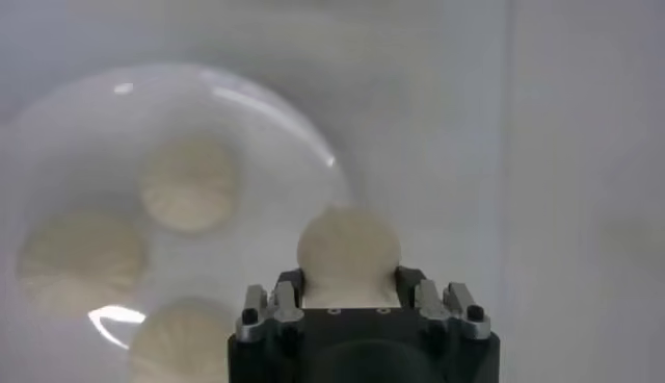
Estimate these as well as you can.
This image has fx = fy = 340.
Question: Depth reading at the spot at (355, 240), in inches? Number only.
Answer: 8.9

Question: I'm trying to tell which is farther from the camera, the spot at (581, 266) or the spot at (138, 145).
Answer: spot at (581, 266)

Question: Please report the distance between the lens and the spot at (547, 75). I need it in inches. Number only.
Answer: 17.7

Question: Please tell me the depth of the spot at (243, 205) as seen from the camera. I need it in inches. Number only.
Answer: 12.6

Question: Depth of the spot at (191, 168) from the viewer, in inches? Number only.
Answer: 12.0

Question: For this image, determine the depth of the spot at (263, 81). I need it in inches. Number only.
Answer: 13.0

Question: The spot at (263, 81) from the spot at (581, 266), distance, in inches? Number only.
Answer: 18.8

